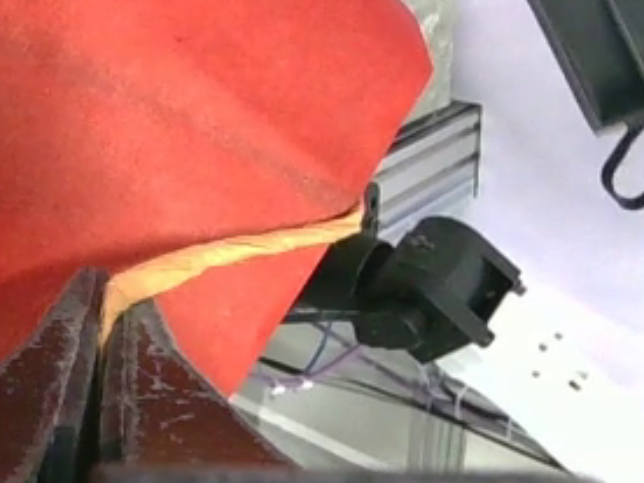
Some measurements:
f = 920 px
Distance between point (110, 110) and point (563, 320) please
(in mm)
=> 828 millimeters or so.
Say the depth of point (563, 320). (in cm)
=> It's roughly 93.3 centimeters from the lens.
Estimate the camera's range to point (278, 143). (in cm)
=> About 16.8 centimeters.
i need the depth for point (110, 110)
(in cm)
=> About 15.3 centimeters from the camera.
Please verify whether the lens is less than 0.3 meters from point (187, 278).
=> yes
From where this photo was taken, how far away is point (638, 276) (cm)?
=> Point (638, 276) sits about 87.9 centimeters away.
